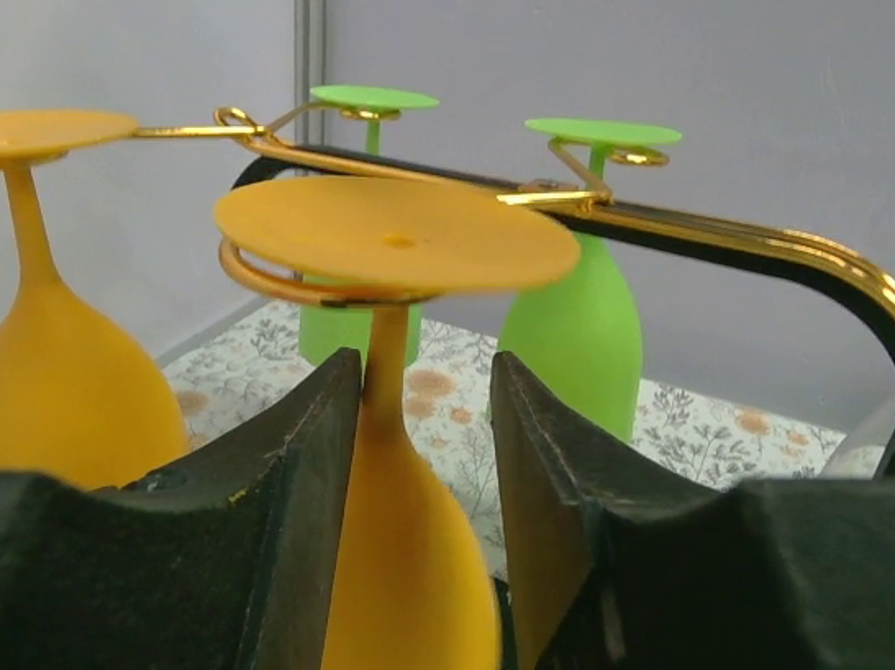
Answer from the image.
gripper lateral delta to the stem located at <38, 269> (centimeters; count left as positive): +12.8
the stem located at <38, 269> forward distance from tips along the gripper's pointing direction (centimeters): 5.9
